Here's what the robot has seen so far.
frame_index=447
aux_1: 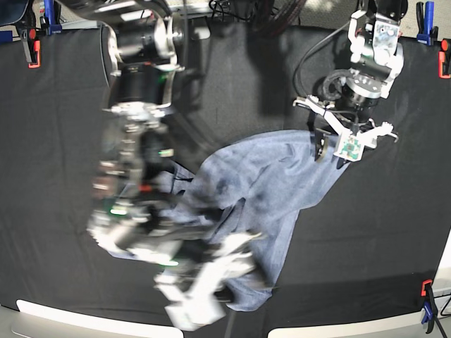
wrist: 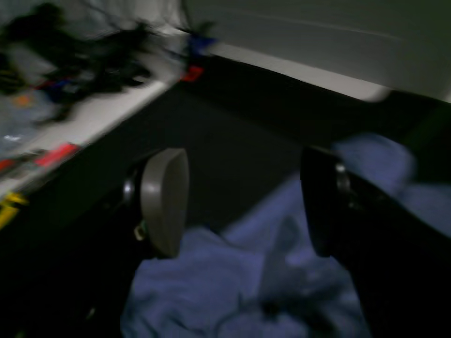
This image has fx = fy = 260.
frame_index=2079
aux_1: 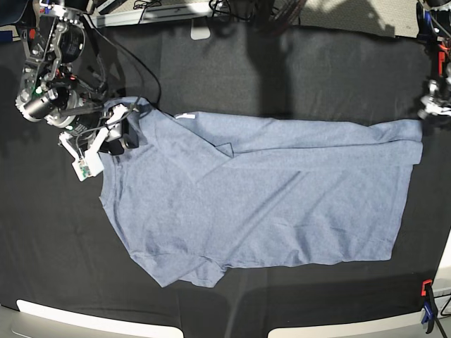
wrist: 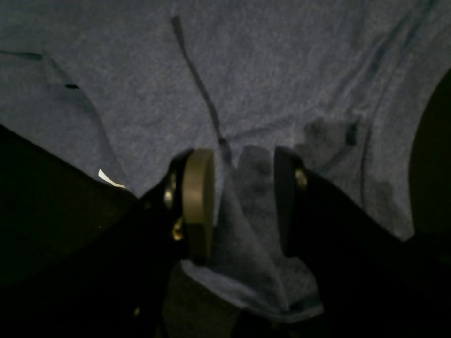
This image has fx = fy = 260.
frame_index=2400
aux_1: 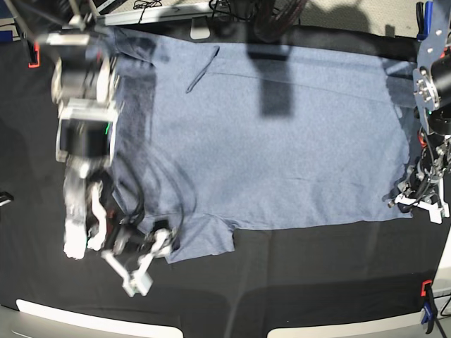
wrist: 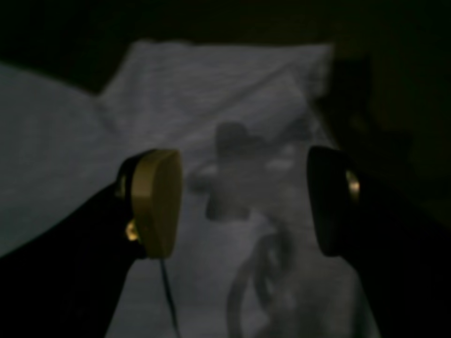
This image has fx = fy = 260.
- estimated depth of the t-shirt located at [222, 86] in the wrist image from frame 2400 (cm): 19.6
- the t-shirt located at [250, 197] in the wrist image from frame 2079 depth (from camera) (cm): 17.7
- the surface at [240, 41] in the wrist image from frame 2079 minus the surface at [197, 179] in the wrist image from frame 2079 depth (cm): 10.8
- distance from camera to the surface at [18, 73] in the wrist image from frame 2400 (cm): 23.3
